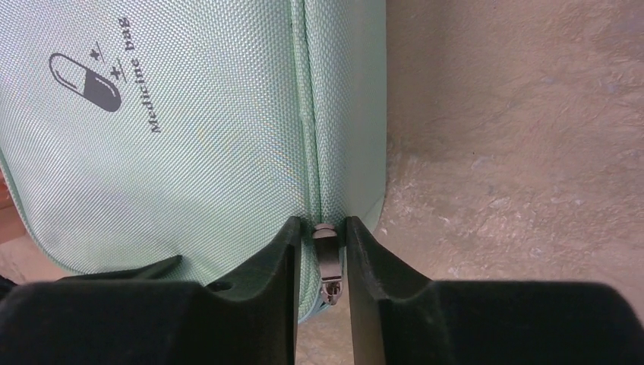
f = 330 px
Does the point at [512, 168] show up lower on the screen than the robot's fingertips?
no

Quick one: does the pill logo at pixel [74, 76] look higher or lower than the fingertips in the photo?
higher

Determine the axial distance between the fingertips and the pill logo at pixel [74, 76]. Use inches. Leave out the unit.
2.4

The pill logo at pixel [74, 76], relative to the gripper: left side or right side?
left

